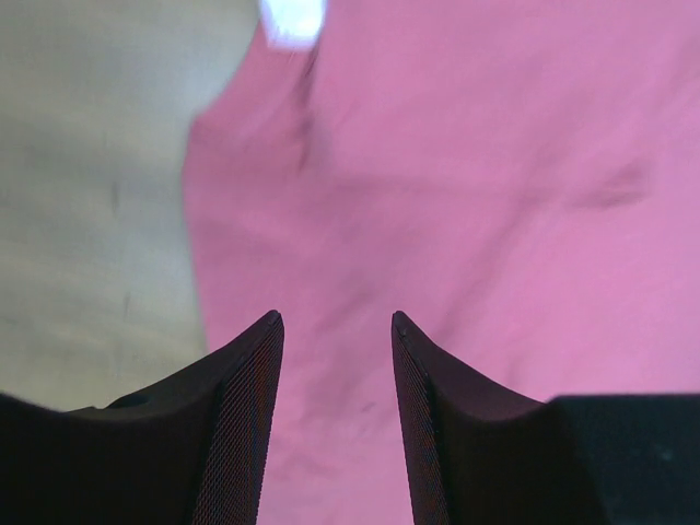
Prompt: When you look at this photo, can you tell me which of the two, point (599, 37) or point (246, 356), is positioned farther away from the camera that took it? Use a full sentence.
Response: In terms of distance to the camera, between point (599, 37) and point (246, 356) the larger belongs to point (599, 37).

Prompt: depth of point (144, 275)
Tell me briefly.
Response: Point (144, 275) has a depth from the camera of 22.6 cm.

Prompt: distance from camera to point (572, 60)? Tell me briefly.
Response: Measured from the camera, point (572, 60) is 22.9 cm away.

Prompt: Which is closer to where the photo was taken from, point (653, 112) or point (389, 479)? Use a full sentence.
Response: Looking at point (653, 112) and point (389, 479), what sits nearer the lens is point (653, 112).

Prompt: So is point (441, 190) further from the camera than 10 cm, would you say?
Response: Yes.

